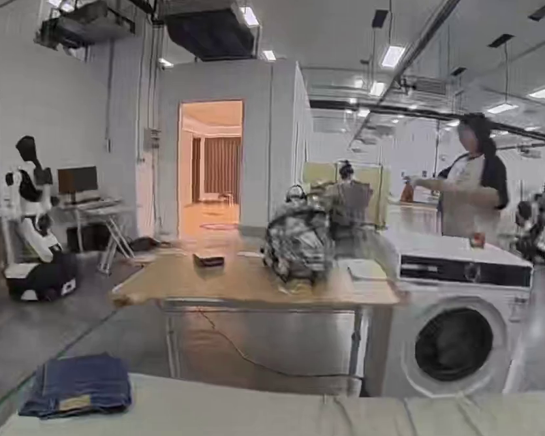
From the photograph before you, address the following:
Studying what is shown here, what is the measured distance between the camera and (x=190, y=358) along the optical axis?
215.9 cm

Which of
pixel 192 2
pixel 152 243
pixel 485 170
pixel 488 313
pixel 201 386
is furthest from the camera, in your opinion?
pixel 152 243

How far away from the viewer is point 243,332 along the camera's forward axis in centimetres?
258.2

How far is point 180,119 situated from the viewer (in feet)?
20.897

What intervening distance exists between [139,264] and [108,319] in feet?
5.797

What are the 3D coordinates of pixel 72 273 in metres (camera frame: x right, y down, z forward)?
(-1.959, 0.446, 3.310)

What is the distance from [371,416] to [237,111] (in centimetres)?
627.3

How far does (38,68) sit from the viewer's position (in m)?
4.434

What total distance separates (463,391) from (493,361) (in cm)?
18.5

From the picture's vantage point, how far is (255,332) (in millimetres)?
2582

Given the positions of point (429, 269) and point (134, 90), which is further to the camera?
point (134, 90)

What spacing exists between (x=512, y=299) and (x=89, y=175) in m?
5.426

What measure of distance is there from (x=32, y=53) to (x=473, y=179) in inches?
216.32

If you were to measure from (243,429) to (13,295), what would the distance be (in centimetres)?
338.4

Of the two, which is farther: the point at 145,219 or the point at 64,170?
the point at 145,219

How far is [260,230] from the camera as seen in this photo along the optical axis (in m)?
6.361

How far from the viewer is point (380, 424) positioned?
2.369 feet

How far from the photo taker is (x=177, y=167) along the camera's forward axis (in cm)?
641.1

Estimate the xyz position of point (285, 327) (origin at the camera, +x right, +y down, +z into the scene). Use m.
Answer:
(0.092, 0.811, 2.666)

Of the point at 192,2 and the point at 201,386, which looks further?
the point at 192,2

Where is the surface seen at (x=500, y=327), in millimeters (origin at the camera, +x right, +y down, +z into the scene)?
(936, 410, 1280)

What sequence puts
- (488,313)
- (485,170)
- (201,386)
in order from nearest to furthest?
(201,386) < (488,313) < (485,170)

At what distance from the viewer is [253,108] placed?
20.336ft
